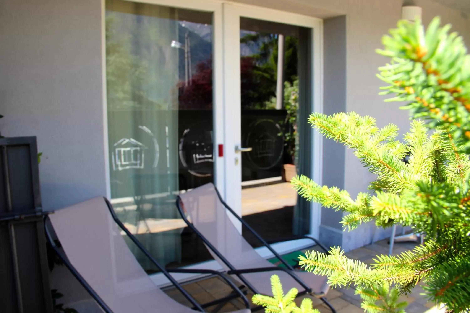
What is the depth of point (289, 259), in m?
3.98
